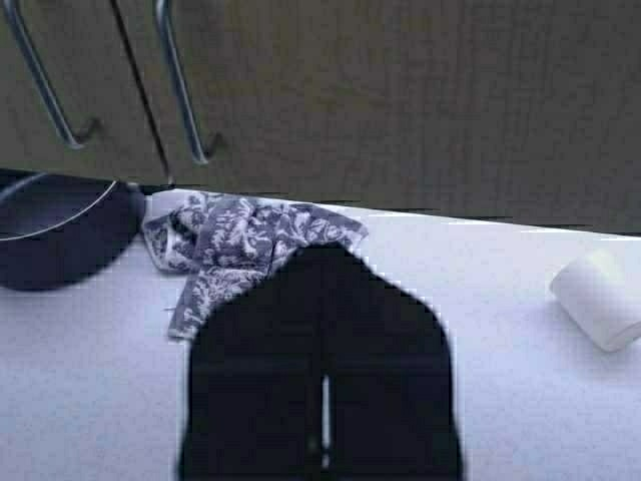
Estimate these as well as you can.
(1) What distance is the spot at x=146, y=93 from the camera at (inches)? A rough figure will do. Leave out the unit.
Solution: 14
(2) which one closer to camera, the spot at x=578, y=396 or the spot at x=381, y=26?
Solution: spot at x=381, y=26
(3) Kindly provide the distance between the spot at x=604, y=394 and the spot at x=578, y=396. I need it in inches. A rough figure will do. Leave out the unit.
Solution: 1
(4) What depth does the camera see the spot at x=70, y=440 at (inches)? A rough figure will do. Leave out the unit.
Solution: 24
